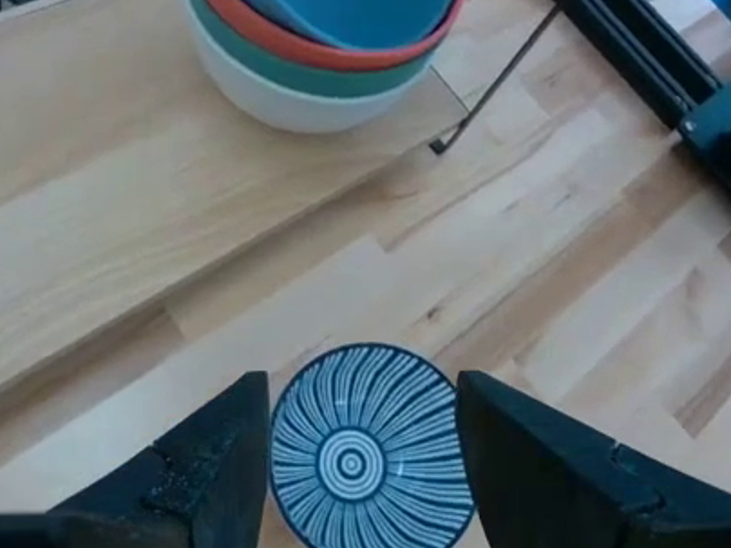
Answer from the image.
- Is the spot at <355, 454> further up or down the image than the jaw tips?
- In the image, the spot at <355, 454> appears further down.
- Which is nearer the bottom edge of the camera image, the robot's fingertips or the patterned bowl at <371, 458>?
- The patterned bowl at <371, 458> is closer to the bottom edge than the robot's fingertips.
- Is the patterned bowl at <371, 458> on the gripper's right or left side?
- Right for the patterned bowl at <371, 458>.
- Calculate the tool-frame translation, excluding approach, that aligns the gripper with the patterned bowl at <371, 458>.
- Move 26 millimeters to the right and 160 millimeters down.
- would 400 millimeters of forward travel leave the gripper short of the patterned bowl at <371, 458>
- no
